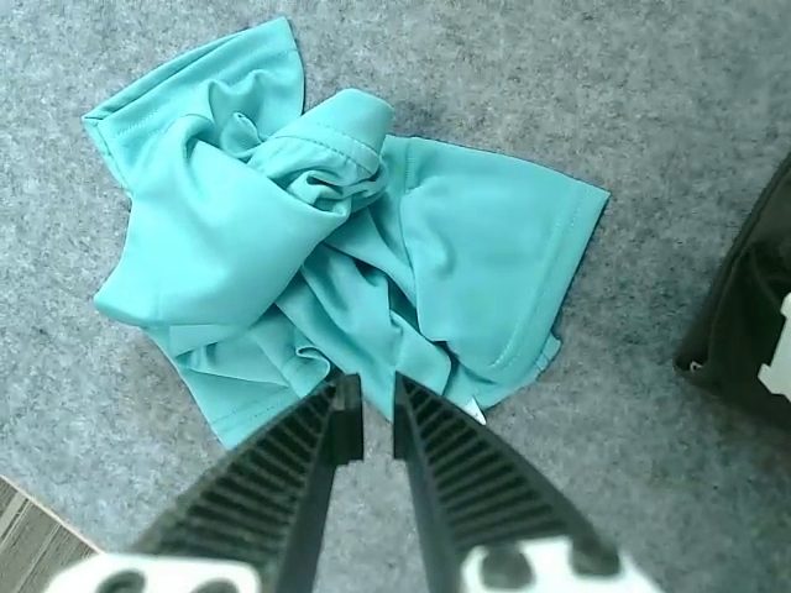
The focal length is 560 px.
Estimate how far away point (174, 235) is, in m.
0.235
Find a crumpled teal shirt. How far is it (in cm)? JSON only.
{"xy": [284, 234], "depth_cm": 21.6}
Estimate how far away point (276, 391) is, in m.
0.280
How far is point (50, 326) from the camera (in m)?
0.298
